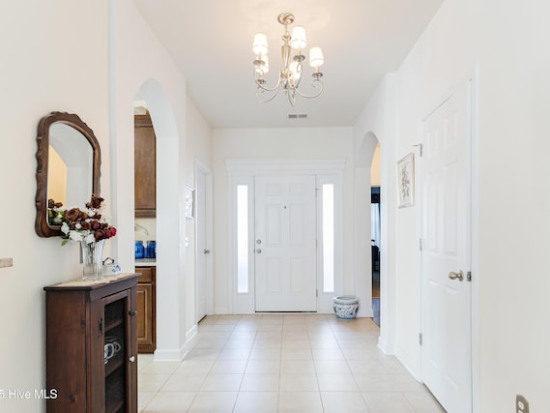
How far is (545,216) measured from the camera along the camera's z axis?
1.57 metres

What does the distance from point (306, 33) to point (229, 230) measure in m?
3.48

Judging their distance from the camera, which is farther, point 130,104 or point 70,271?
point 130,104

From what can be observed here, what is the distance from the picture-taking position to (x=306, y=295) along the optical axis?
5.89 meters

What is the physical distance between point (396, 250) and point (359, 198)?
2062 mm

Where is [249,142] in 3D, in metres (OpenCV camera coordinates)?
(-0.38, -0.97, 5.94)

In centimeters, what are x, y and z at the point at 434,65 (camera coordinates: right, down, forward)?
(117, -103, 283)

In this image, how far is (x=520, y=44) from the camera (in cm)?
174

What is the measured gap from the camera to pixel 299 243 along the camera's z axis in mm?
5931

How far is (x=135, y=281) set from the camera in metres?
2.25

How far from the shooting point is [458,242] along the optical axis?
2392mm

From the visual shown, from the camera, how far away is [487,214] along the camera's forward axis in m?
2.04

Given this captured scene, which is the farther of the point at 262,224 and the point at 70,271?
the point at 262,224

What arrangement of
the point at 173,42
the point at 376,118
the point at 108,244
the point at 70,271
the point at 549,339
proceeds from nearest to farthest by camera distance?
the point at 549,339 < the point at 70,271 < the point at 108,244 < the point at 173,42 < the point at 376,118

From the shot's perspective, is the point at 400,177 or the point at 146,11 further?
the point at 400,177

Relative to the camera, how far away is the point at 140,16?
9.15 ft

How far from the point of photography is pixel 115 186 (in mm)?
2407

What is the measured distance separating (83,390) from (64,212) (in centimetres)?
79

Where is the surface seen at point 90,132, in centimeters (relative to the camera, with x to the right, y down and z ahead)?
(-98, -39, 207)

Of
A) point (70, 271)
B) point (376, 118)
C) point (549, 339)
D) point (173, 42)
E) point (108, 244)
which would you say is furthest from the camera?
point (376, 118)

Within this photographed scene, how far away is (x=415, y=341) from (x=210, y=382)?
1.75 metres

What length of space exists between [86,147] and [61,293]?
0.79 meters

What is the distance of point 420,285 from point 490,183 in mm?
1321
